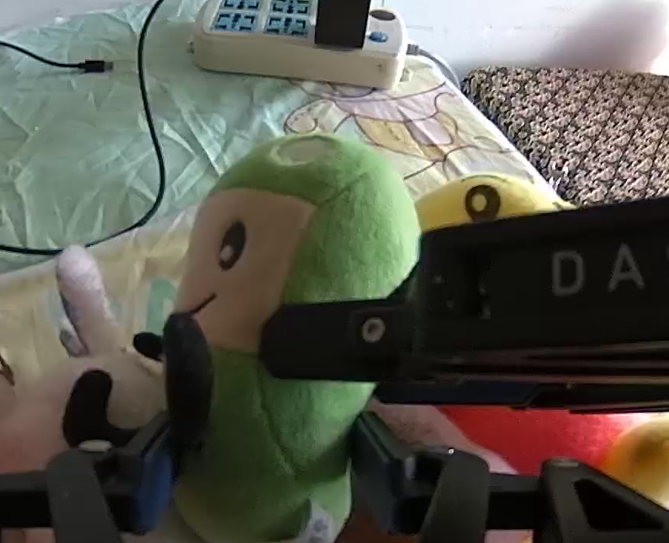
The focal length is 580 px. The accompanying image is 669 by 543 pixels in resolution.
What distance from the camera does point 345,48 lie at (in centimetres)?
40.4

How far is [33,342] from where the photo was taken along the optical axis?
25.1 cm

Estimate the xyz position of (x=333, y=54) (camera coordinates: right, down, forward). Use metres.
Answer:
(0.002, -0.161, 0.404)

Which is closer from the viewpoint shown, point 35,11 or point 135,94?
point 135,94

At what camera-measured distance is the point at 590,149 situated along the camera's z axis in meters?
0.650

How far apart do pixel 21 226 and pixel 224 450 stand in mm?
236

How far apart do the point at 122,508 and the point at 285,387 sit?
5.5cm

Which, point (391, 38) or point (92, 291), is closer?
point (92, 291)

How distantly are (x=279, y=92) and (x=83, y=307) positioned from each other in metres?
0.264

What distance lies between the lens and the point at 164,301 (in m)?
0.280

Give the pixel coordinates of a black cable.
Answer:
(147,111)

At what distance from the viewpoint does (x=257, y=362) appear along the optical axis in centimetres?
13.9

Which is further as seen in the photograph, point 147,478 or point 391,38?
point 391,38

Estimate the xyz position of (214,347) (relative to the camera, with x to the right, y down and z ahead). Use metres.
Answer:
(-0.031, 0.019, 0.144)

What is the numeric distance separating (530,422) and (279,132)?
26.2 cm

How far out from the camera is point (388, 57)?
1.342 feet

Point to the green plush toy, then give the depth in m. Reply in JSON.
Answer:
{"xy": [295, 434], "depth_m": 0.136}

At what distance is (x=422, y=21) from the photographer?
668 millimetres

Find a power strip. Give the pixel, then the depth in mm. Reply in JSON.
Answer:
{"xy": [296, 35], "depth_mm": 407}

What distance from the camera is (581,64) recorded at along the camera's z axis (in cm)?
86.5
